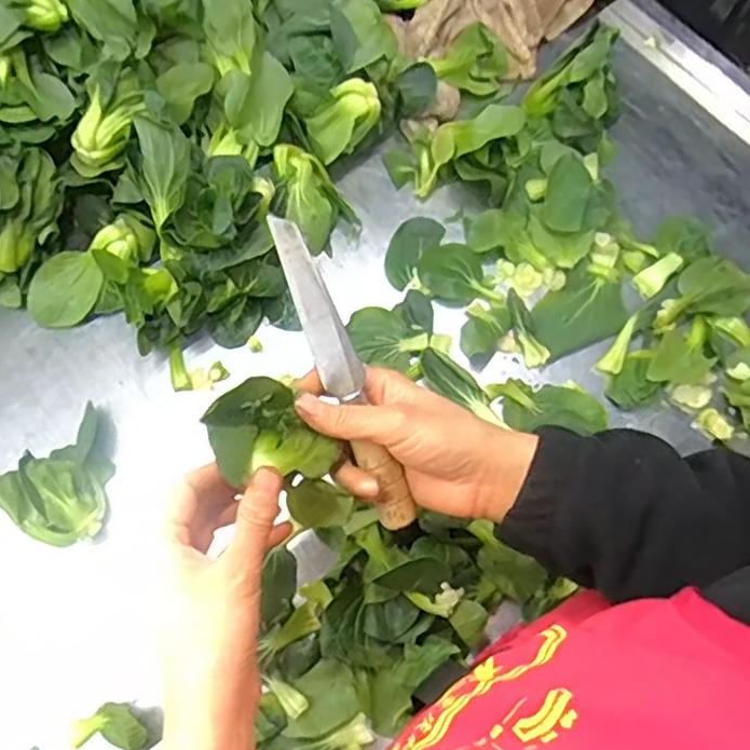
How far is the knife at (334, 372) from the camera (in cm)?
42.1
